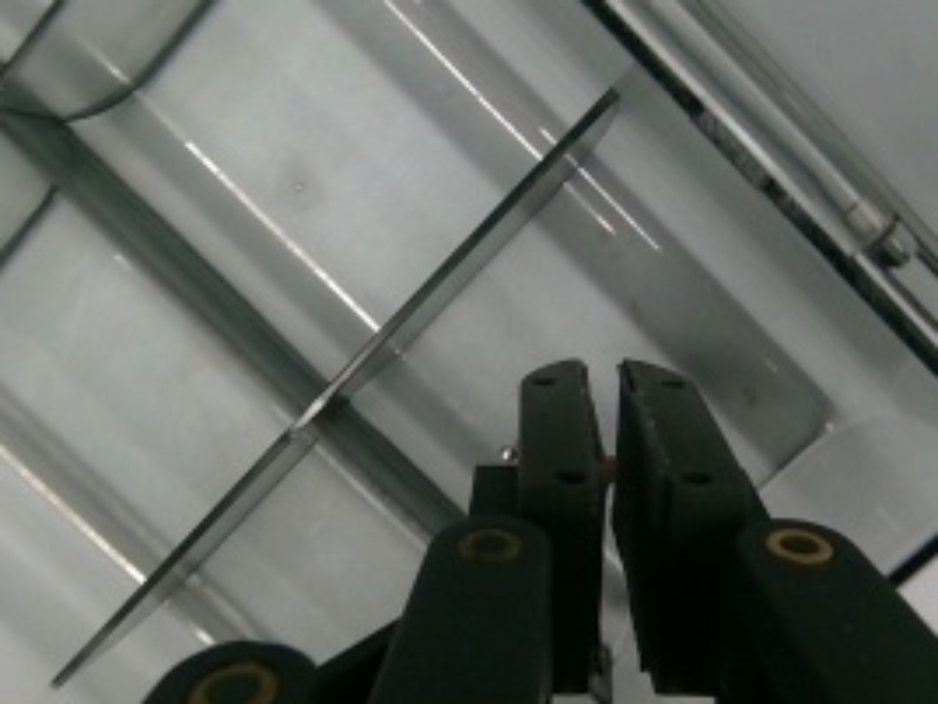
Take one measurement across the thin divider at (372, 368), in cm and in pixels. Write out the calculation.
True size ~ 12.7 cm
Opposite edges: (116, 642), (614, 111)
Apparent size = sqrt((614 - 116)**2 + (642 - 111)**2) = 728 px
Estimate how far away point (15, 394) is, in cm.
13.0
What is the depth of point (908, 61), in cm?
11.3
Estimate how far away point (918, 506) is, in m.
0.126
